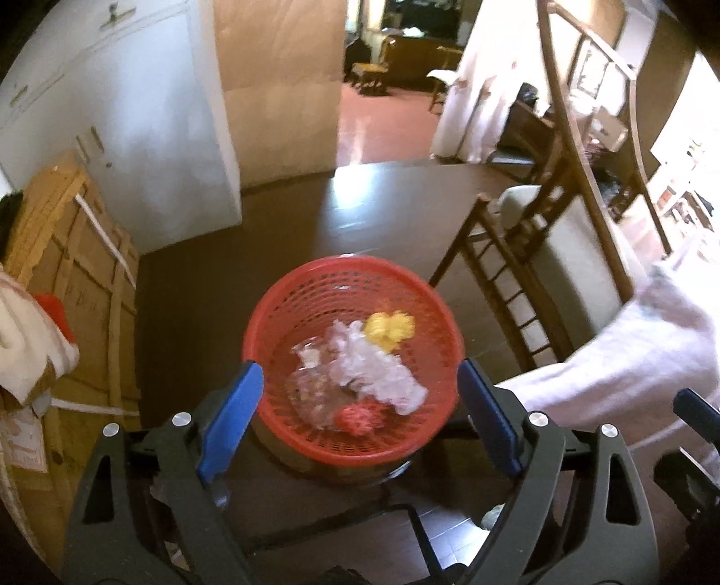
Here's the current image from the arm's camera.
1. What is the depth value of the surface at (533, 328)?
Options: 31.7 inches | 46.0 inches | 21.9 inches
21.9 inches
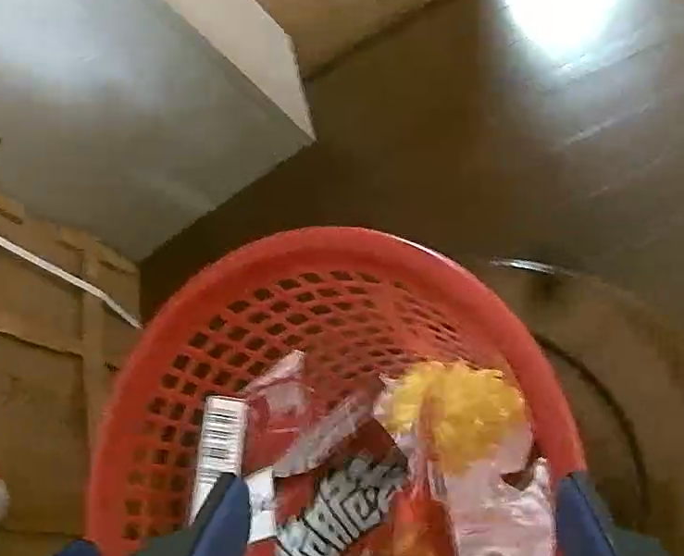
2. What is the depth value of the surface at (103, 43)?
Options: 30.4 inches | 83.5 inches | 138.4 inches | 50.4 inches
30.4 inches
